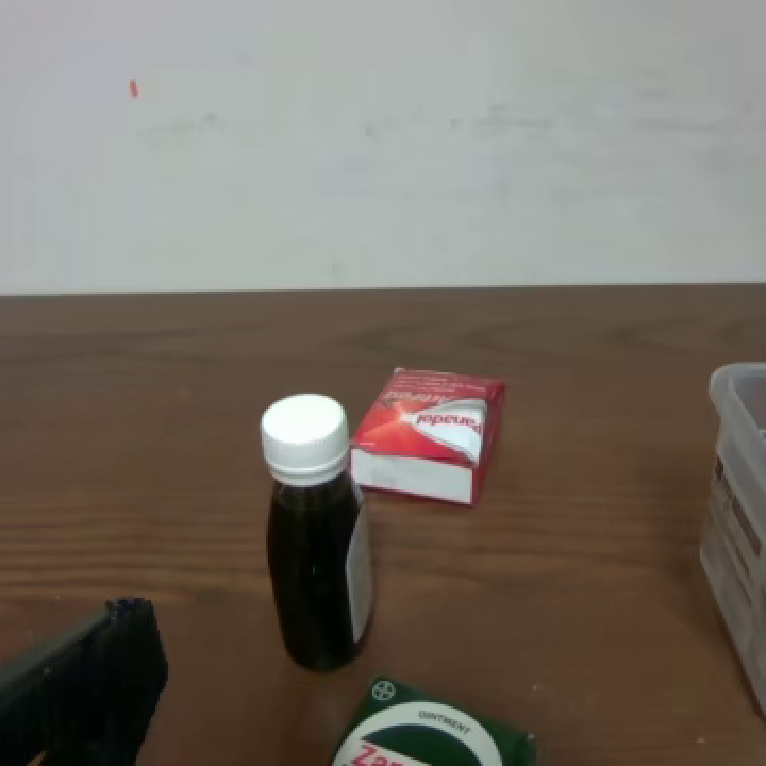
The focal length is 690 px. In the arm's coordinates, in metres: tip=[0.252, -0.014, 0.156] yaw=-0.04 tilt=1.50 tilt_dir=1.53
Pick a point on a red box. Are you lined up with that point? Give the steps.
Red box: pixel (422, 439)
Spot straight below the gripper: below the image
Offset right in the image ≈ -0.023 m
Offset up in the image ≈ 0.236 m
Image right, in the arm's axes = (cos(yaw), sin(yaw)) = (cos(-0.04), sin(-0.04)) = (0.999, -0.040)
Image up, in the arm's axes = (-sin(yaw), cos(yaw)) = (0.040, 0.999)
Move = offset right × image right + offset up × image up = -0.023 × (0.999, -0.040) + 0.236 × (0.040, 0.999) = (-0.014, 0.237) m
New position = tip + move = (0.252, -0.014) + (-0.014, 0.237) = (0.238, 0.223) m
Distance to move = √((-0.014)² + 0.237²) = 0.237 m
Lined up (within 0.02 m)? 0.237 ≥ 0.02, so no
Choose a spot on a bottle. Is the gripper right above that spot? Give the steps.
Bottle: pixel (320, 520)
Spot straight below the gripper: below the image
Offset right in the image ≈ -0.052 m
Offset up in the image ≈ 0.124 m
Image right, in the arm's axes = (cos(yaw), sin(yaw)) = (cos(-0.04), sin(-0.04)) = (0.999, -0.040)
Image up, in the arm's axes = (-sin(yaw), cos(yaw)) = (0.040, 0.999)
Move = offset right × image right + offset up × image up = -0.052 × (0.999, -0.040) + 0.124 × (0.040, 0.999) = (-0.047, 0.126) m
New position = tip + move = (0.252, -0.014) + (-0.047, 0.126) = (0.205, 0.112) m
Distance to move = √((-0.047)² + 0.126²) = 0.134 m
Lined up (within 0.02 m)? 0.134 ≥ 0.02, so no
